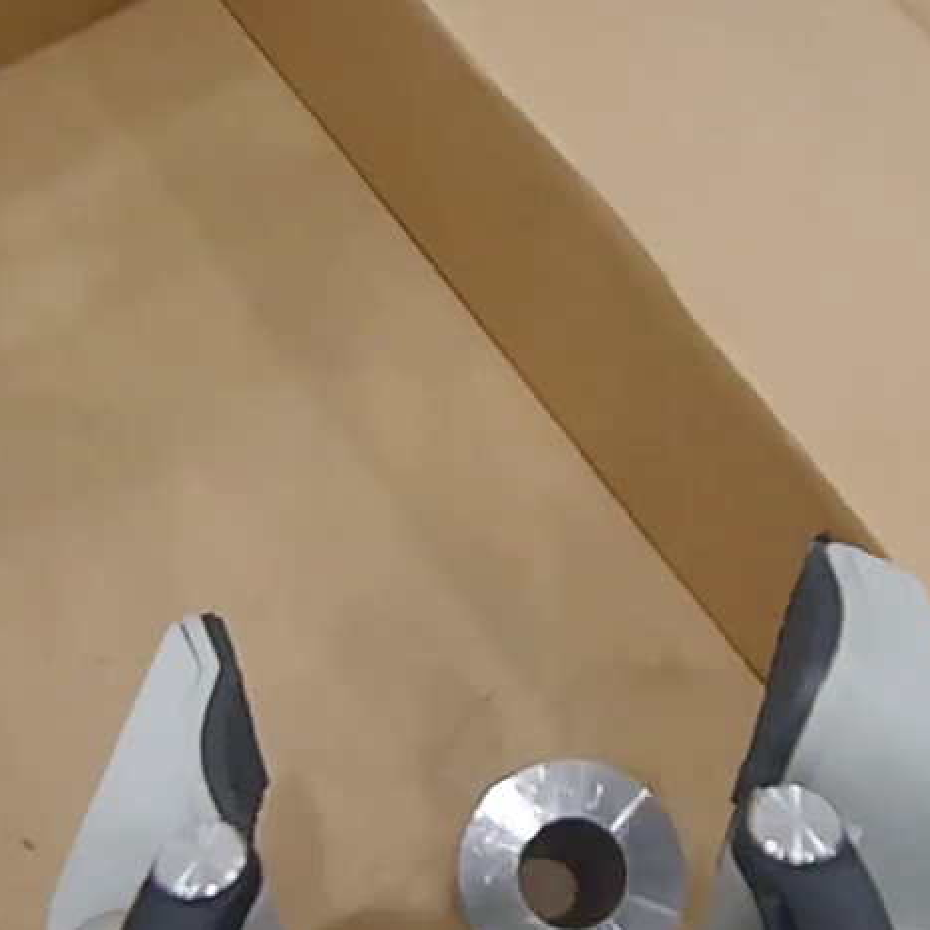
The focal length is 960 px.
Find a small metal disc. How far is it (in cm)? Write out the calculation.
Pixel: (588, 831)
Edge pixels: (459, 878), (686, 878)
Size in the image = 686 − 459 = 227 px
Physical size ≈ 4.6 cm
Distance = focal length × physical size ÷ size in the image = 960 × 4.6 ÷ 227 = 19.5 cm
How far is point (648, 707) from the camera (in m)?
0.213
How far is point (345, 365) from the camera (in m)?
0.231
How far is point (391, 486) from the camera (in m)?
0.223
